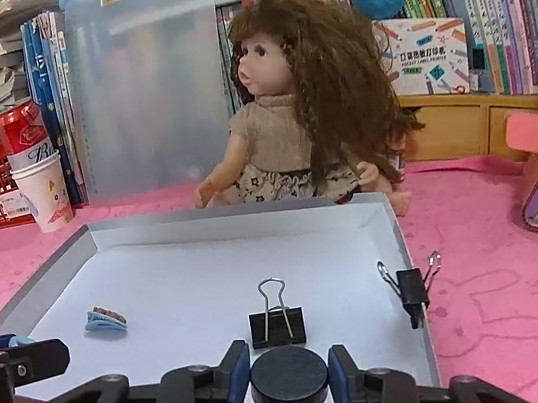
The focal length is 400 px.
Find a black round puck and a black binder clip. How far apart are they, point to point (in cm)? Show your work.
Black round puck: pixel (289, 382), depth ~ 11.6 cm
Black binder clip: pixel (278, 323), depth ~ 24.0 cm
Difference in the image plane ~ 0.7 cm
Depth difference = 24.0 - 11.6 = 12.4 cm
Total distance = sqrt(difference in the image plane**2 + depth difference**2) = sqrt(0.7**2 + 12.4**2) = 12.4 cm
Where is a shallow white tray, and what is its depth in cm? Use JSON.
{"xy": [239, 232], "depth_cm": 36.1}
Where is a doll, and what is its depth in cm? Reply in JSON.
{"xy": [292, 110], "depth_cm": 37.1}
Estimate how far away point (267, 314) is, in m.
0.242
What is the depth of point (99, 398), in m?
0.076
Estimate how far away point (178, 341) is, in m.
0.256
